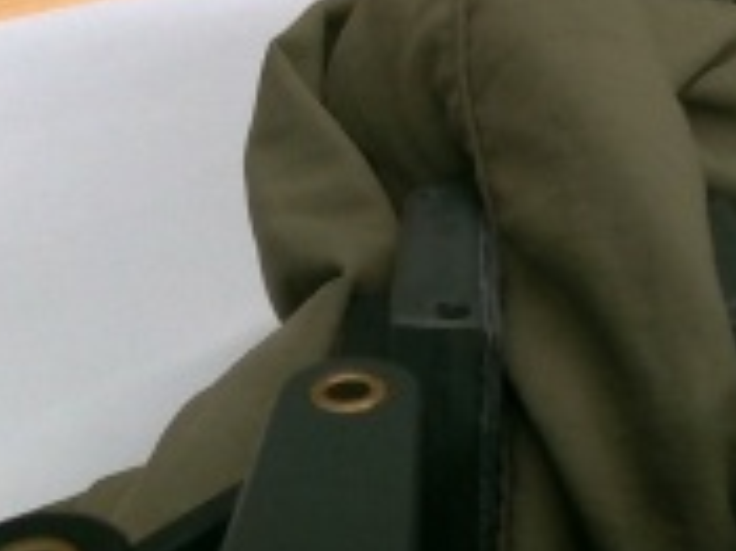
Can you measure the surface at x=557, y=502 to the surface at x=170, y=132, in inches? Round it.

8 inches

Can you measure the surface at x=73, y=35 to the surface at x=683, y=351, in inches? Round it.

10 inches

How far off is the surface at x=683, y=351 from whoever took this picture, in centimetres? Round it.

7 centimetres

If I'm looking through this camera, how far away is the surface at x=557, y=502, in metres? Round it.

0.08 metres

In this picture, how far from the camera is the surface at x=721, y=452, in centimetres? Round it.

7 centimetres

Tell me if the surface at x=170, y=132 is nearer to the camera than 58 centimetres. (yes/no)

yes

